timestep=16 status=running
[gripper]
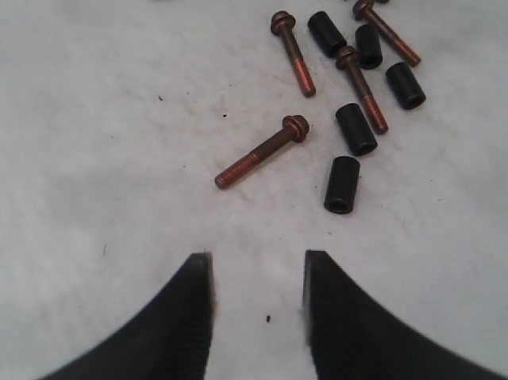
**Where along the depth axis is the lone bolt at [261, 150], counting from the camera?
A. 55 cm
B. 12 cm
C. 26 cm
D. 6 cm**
C

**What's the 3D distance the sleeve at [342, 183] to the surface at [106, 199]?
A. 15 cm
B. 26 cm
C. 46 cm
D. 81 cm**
A

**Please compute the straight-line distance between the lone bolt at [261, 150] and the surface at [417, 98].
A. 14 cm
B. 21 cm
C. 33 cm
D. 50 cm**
A

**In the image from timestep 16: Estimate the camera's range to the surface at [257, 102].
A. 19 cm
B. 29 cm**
B

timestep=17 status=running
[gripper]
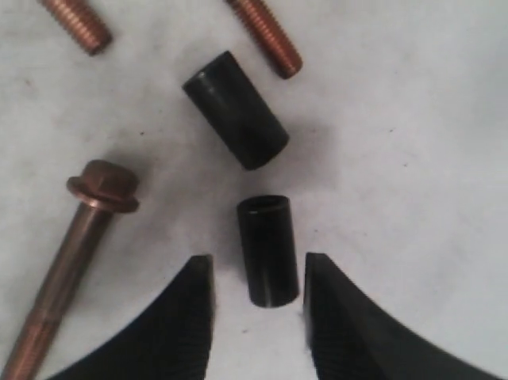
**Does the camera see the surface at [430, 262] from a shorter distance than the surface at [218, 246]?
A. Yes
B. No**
B

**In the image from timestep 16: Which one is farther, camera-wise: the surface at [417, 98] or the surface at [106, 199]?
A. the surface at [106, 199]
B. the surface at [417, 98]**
B

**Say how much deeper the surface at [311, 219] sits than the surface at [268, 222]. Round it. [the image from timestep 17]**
3 cm

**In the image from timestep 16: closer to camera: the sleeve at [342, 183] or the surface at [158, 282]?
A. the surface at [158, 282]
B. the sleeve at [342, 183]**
A

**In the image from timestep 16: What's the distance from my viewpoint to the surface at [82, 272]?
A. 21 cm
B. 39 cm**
A

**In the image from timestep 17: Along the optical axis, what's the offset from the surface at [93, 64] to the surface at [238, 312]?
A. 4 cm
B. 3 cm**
B

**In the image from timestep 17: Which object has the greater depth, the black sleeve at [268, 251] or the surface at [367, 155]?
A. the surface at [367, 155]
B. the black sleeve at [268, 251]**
A

